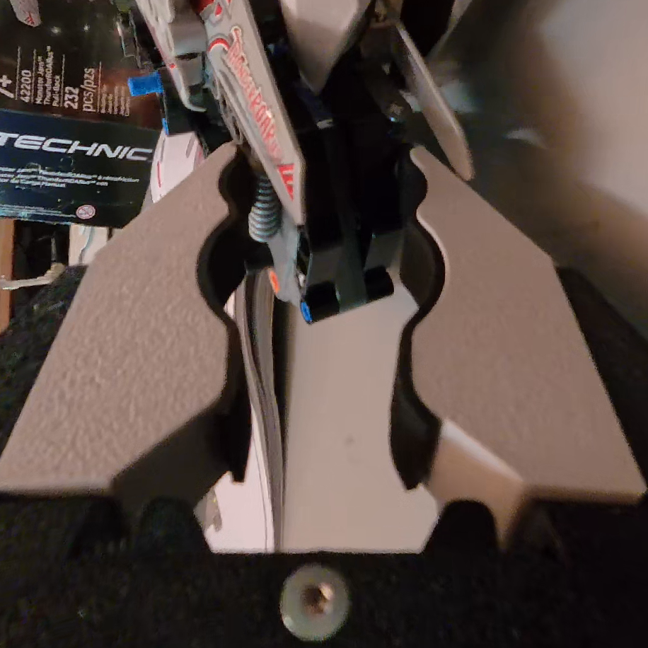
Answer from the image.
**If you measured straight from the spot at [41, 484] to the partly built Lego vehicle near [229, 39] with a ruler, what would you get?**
about 8.8 cm

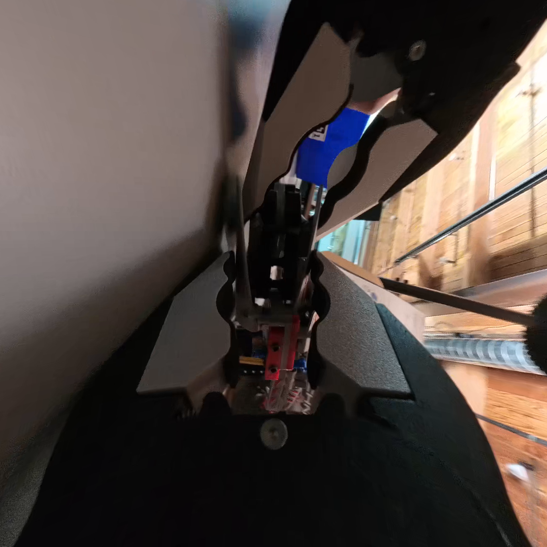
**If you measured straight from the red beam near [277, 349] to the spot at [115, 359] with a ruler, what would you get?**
about 8.8 cm

